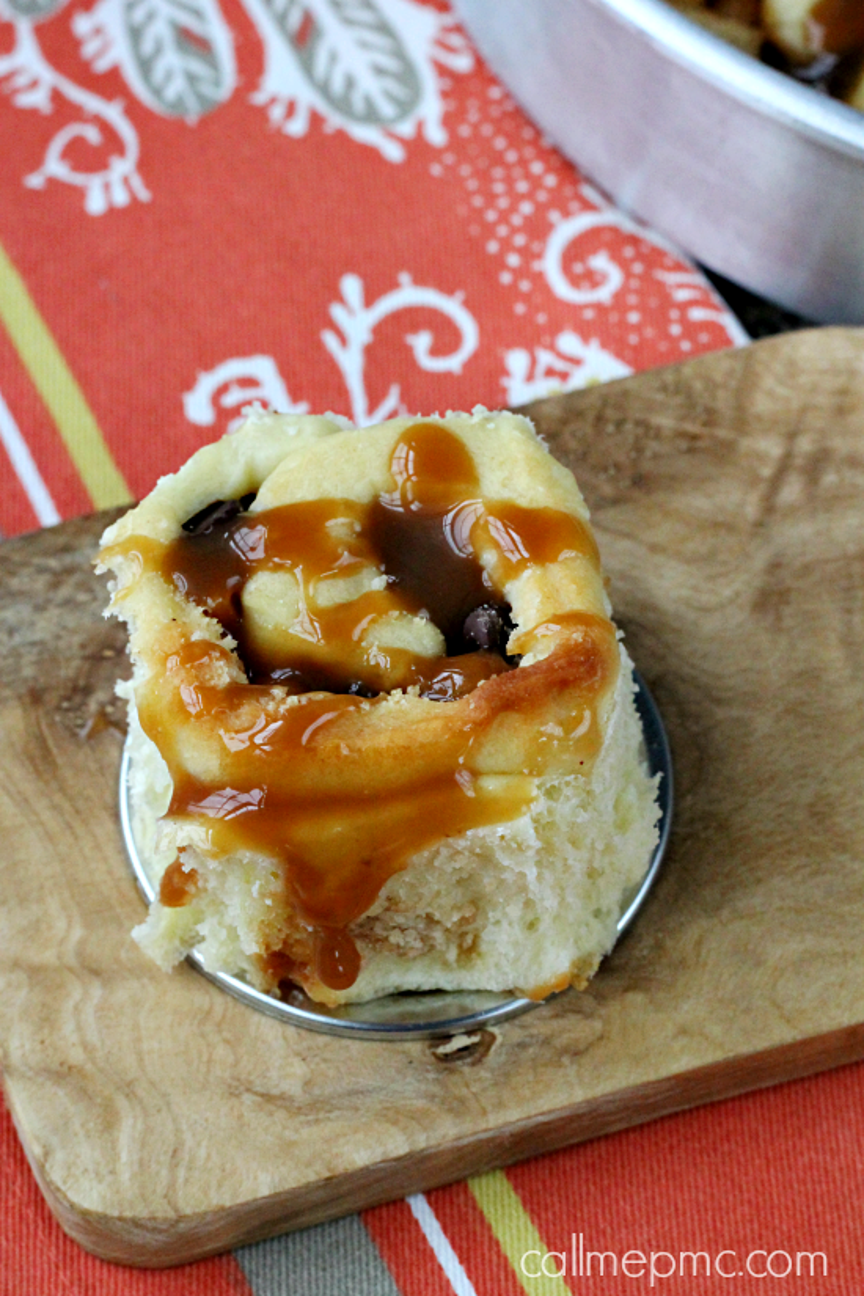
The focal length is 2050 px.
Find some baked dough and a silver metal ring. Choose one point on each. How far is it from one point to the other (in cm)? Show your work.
Baked dough: pixel (380, 710), depth ≈ 27.9 cm
Silver metal ring: pixel (421, 1006), depth ≈ 30.2 cm
Difference across the image ≈ 4.5 cm
Depth difference = 30.2 - 27.9 = 2.3 cm
Straight-line distance = √(difference across the image² + depth difference²) = √(4.5² + 2.3²) = 5.1 cm
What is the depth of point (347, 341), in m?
0.394
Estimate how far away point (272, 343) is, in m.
0.394
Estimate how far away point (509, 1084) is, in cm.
29.4
